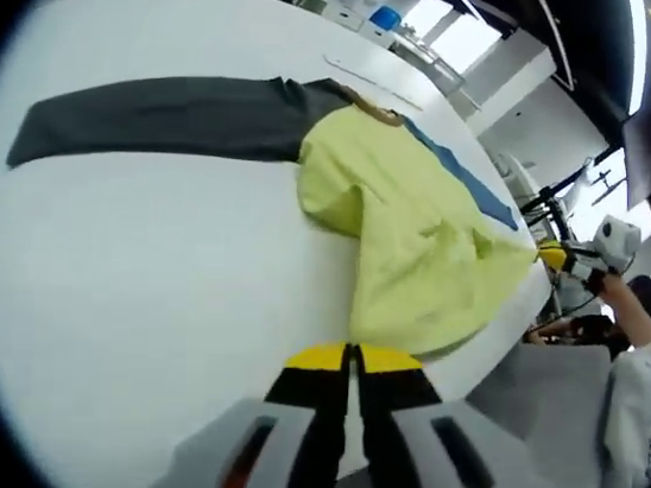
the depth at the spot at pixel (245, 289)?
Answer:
About 6 in
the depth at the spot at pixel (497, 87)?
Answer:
About 112 in
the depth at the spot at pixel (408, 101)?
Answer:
About 21 in
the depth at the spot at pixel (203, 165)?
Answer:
About 7 in
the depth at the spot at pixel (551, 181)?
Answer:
About 121 in
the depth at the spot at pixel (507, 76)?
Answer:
About 103 in
